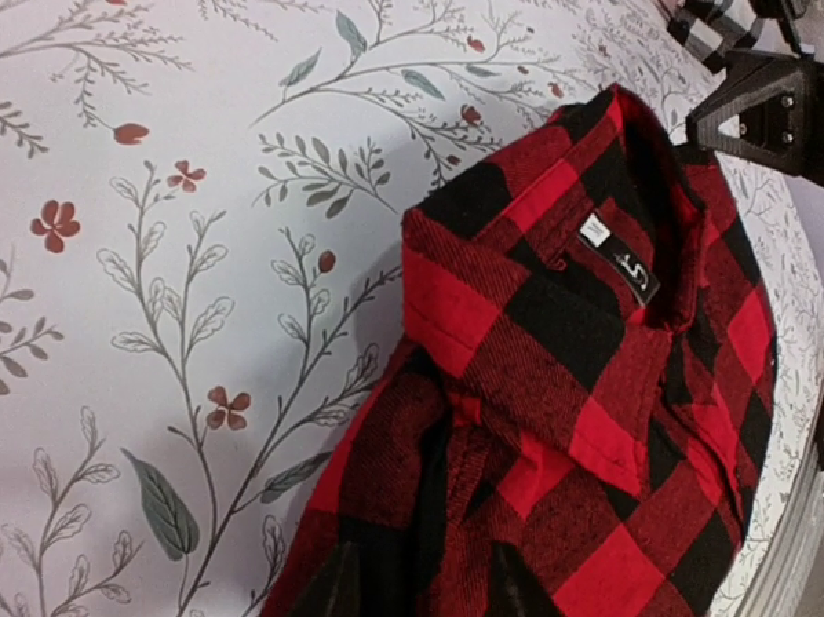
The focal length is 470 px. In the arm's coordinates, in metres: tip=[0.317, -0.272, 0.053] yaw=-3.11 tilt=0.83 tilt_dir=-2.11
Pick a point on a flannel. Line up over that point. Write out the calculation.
Flannel: at (569, 400)
Going straight down, the gripper lands at: (403, 552)
Offset right in the image ≈ 0.045 m
Offset up in the image ≈ 0.037 m
Image right, in the arm's axes = (cos(yaw), sin(yaw)) = (cos(-3.11), sin(-3.11)) = (-1.000, -0.032)
Image up, in the arm's axes = (-sin(yaw), cos(yaw)) = (0.032, -1.000)
Move = offset right × image right + offset up × image up = 0.045 × (-1.000, -0.032) + 0.037 × (0.032, -1.000) = (-0.044, -0.038) m
Goal = tip + move = (0.317, -0.272) + (-0.044, -0.038) = (0.273, -0.310) m
Length of the move = √((-0.044)² + (-0.038)²) = 0.058 m
Lined up already (within 0.02 m)? 0.058 ≥ 0.02, so no
